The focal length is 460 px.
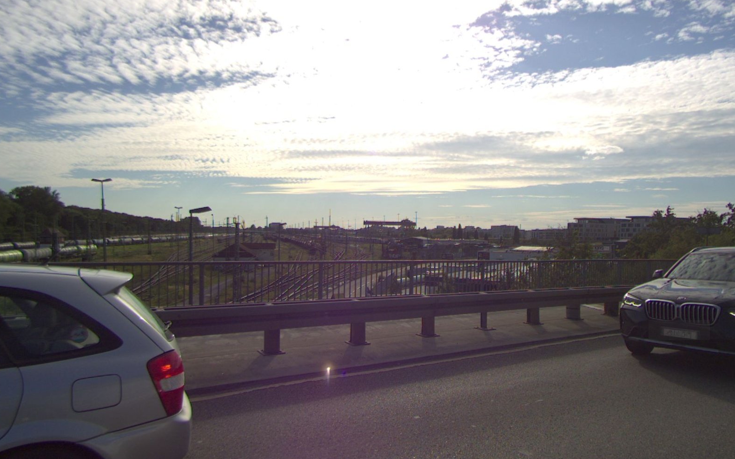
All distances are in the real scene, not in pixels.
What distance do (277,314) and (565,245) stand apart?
2304 cm

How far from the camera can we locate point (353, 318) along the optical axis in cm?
629

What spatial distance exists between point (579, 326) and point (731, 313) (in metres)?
2.97

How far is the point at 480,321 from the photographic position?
8.14 m

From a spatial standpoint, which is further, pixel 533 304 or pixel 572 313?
pixel 572 313

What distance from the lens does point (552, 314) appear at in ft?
31.2

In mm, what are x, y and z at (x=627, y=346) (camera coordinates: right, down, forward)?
(3627, 1571, 6375)

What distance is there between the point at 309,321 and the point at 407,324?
102 inches

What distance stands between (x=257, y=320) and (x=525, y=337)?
444 cm

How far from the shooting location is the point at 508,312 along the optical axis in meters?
9.56

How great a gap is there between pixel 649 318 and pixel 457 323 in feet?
9.73

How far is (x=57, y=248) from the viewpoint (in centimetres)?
3484

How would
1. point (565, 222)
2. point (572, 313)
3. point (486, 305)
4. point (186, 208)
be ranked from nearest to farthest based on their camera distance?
point (486, 305) < point (572, 313) < point (186, 208) < point (565, 222)

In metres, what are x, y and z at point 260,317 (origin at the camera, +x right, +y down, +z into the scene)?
(-1.33, 1.05, 5.66)

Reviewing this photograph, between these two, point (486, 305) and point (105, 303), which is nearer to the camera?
point (105, 303)

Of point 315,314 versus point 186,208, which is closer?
point 315,314

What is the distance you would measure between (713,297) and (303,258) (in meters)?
6.61

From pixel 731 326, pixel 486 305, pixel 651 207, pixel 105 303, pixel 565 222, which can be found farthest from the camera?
pixel 651 207

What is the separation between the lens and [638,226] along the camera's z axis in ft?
176

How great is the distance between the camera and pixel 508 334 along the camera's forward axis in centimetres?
765

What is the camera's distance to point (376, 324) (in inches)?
309

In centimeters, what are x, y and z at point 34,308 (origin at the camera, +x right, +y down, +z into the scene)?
(-203, 46, 275)

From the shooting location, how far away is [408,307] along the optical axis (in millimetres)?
6828
